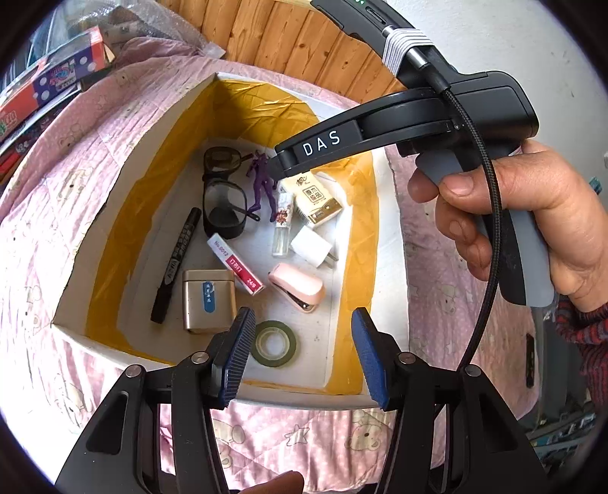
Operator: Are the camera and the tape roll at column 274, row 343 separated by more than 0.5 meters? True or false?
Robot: False.
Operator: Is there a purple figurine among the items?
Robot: Yes, there is a purple figurine.
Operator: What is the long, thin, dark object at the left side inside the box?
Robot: It looks like a black marker pen.
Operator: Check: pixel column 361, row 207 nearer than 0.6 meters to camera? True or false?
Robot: True.
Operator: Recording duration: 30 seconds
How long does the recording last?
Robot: The recording lasts 30 seconds.
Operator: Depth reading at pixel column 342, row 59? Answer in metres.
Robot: Approx. 0.440 meters.
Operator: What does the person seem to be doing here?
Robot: They seem to be using a hand-held gripper to pick up or sort small items in an open box.
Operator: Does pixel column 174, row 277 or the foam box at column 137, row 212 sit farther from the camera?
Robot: Pixel column 174, row 277.
